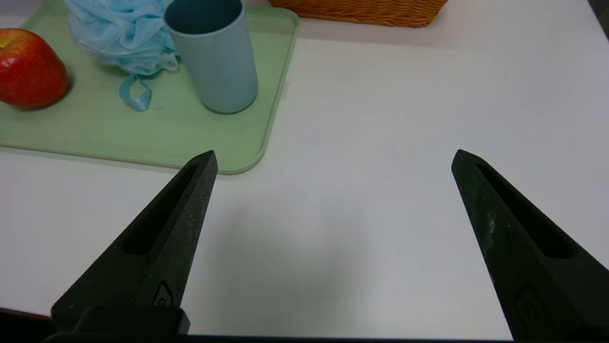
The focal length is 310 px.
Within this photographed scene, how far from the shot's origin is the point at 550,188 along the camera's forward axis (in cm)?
28.7

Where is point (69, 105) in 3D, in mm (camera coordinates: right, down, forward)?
(-273, -77, 350)

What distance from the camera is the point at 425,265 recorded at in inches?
10.03

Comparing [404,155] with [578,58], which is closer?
[404,155]

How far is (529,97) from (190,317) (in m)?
0.41

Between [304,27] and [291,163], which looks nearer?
[291,163]

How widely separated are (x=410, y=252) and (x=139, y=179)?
263 millimetres

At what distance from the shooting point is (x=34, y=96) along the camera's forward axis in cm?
32.9

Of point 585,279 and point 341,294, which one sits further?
point 341,294

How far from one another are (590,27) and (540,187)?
285 mm

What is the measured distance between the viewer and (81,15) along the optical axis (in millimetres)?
305

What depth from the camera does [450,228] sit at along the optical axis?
27.0 centimetres

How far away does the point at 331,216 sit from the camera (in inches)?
10.98

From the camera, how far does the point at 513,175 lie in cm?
29.6

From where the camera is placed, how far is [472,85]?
35.8 centimetres

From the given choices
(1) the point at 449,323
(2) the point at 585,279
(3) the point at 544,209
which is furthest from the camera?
(3) the point at 544,209

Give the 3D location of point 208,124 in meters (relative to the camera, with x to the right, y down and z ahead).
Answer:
(-0.106, -0.053, 0.332)

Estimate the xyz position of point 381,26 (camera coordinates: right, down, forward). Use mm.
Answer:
(101, -200, 418)

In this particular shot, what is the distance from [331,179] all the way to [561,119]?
0.855 ft

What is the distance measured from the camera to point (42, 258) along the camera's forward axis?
26.5 centimetres

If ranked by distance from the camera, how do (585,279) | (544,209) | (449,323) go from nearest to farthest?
(585,279) < (449,323) < (544,209)

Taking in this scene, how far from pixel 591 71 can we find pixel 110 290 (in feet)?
1.66

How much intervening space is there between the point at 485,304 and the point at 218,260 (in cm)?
21.7
